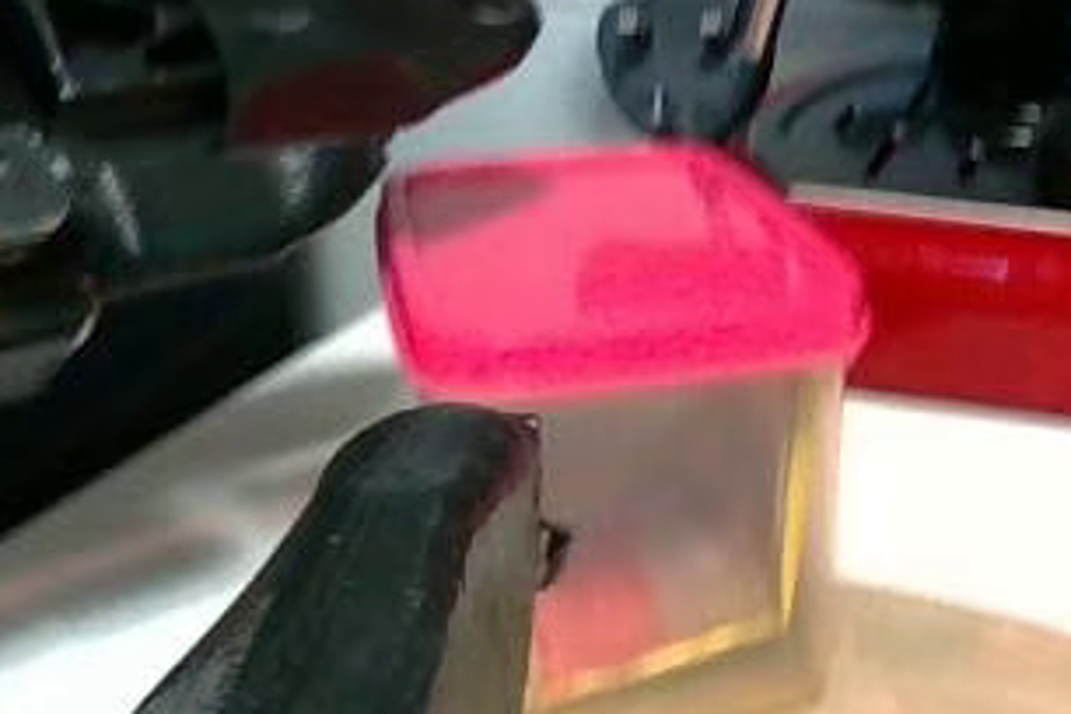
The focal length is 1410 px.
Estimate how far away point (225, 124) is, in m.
0.18
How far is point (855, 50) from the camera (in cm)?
53.0
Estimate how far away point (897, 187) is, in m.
0.35
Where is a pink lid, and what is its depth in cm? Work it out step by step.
Position in the image: (600, 267)
Edge pixels: (385, 295), (833, 245)
Span in the image = sqrt((833 - 385)**2 + (295 - 245)**2) = 451 px
Physical span ~ 6.8 cm
Distance from the camera = focal length * physical span / span in the image = 1410 * 6.8 / 451 = 21.3 cm
